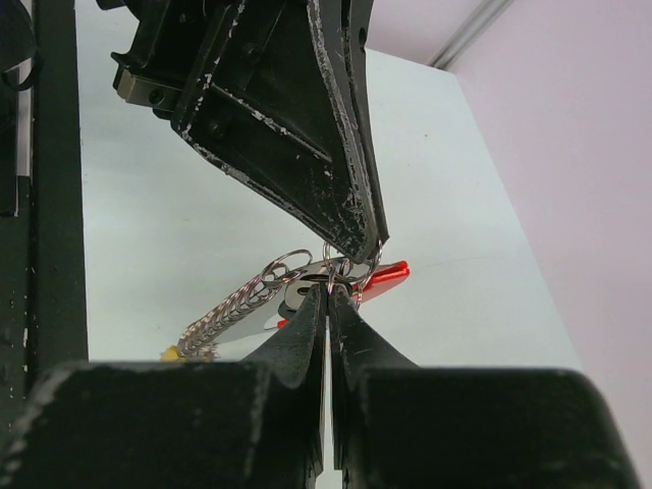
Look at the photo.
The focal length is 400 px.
1. For the log: distance between point (630,322) and point (309,175) (cm)? Return JSON.
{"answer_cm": 67.4}
2. How far is point (593,368) away from point (292,178) (cm)? Return JSON.
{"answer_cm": 71.4}
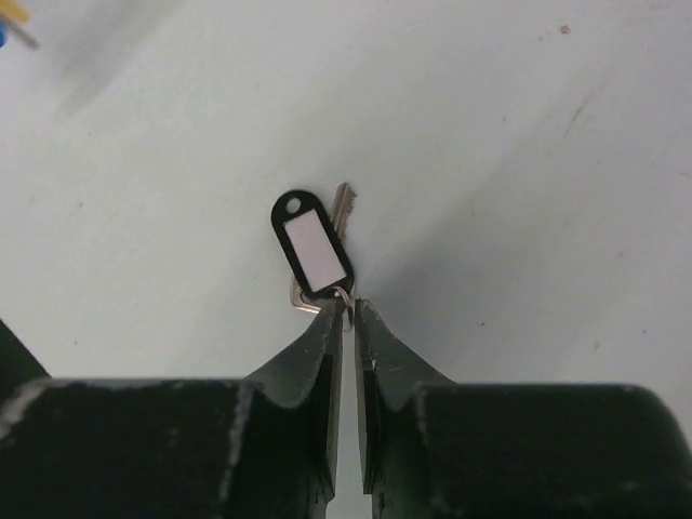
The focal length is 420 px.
3. For the log: distance between point (371,251) and point (408,198) (cm)? Return JSON.
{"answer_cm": 2.6}
4. How far is point (373,135) away from point (495,238) (cm)? Return JSON.
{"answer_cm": 6.5}
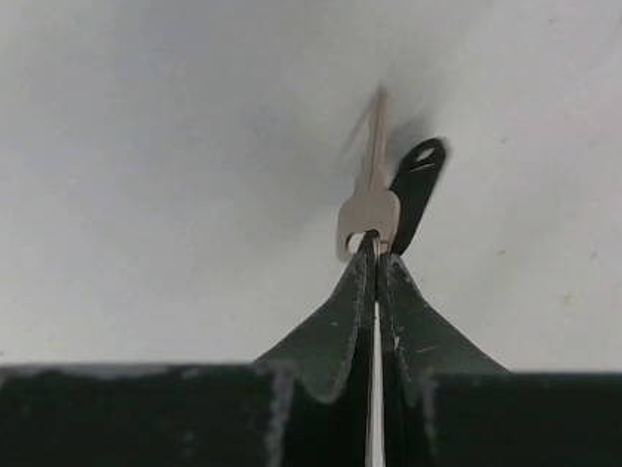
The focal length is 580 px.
5. For the log: distance between point (229,429) and point (469,201) (cm)? Return JSON.
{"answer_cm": 17.3}
6. How far is point (442,64) away from point (142,82) (cm)? Return JSON.
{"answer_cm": 8.8}
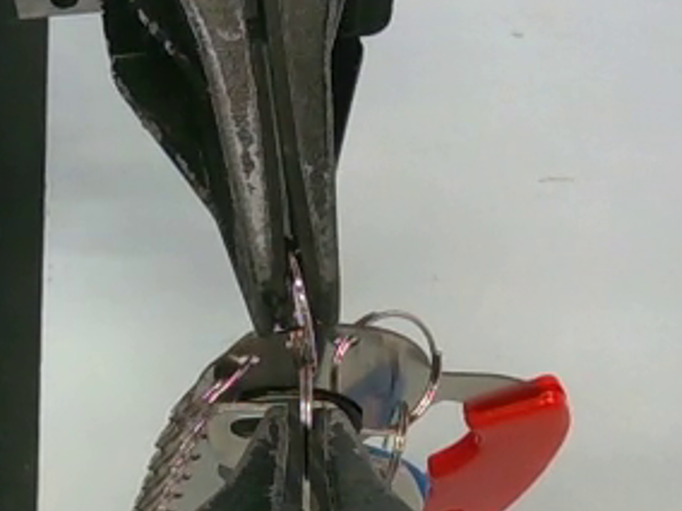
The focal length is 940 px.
7. For the log: distance between point (351,267) and point (635,269) (cm)? Return JSON.
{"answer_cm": 17.9}
8. How far is point (623,325) away from point (675,17) (cm)? Return JSON.
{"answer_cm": 31.9}
